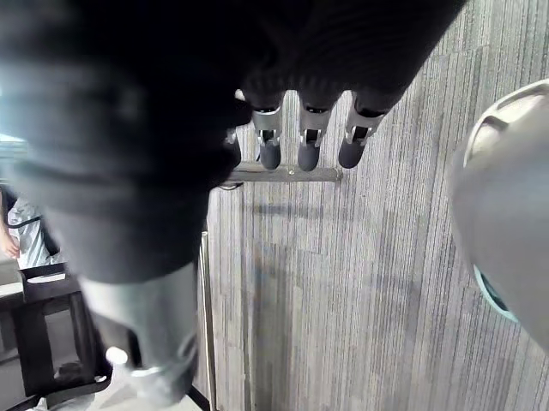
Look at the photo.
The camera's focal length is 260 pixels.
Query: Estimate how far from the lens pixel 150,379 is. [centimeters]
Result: 7.6
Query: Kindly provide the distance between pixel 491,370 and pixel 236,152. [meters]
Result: 0.698
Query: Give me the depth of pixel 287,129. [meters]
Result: 0.737
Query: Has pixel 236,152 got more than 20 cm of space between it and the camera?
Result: no
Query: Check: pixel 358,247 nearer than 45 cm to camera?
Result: no
